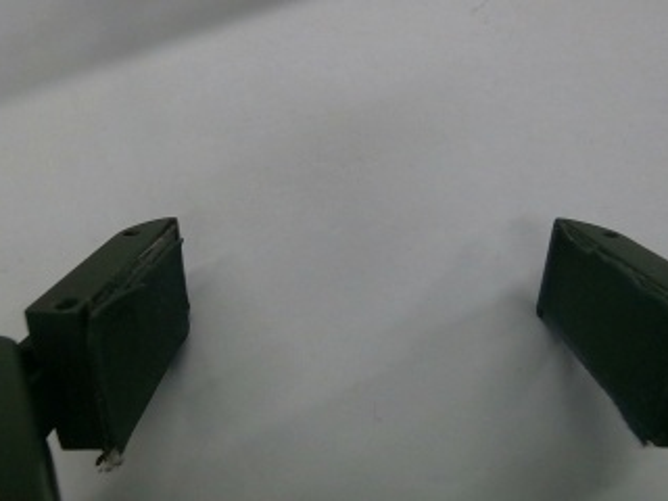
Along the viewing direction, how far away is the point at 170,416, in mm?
98mm.
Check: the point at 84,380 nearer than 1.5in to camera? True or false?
False.
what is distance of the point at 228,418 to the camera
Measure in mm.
98mm.
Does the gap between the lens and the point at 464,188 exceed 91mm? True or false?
True.
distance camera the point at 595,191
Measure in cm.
12cm.
